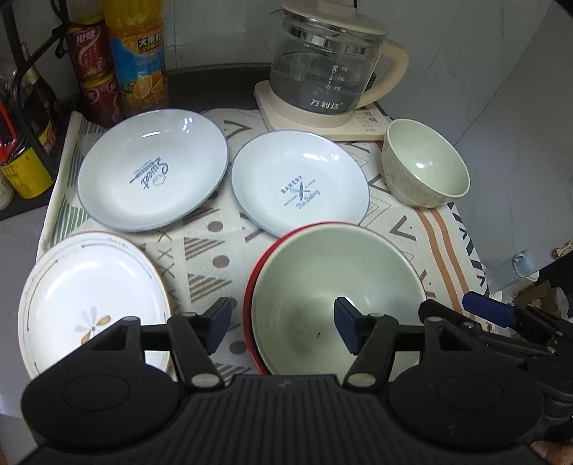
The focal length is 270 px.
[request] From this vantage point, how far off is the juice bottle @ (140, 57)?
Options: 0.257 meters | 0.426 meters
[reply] 0.257 meters
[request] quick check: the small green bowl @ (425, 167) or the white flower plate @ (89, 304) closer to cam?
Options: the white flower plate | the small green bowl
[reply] the white flower plate
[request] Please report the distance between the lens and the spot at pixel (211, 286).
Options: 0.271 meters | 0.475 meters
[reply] 0.271 meters
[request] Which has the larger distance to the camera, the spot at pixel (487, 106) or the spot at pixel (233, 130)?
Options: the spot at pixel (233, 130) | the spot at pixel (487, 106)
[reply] the spot at pixel (487, 106)
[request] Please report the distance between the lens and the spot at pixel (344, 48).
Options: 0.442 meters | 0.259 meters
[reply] 0.259 meters
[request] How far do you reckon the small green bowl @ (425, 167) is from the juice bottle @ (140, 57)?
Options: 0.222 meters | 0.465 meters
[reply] 0.465 meters
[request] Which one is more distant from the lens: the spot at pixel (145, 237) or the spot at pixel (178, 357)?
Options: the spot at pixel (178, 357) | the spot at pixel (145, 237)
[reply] the spot at pixel (145, 237)
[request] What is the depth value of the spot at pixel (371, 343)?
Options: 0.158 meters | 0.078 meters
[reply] 0.078 meters
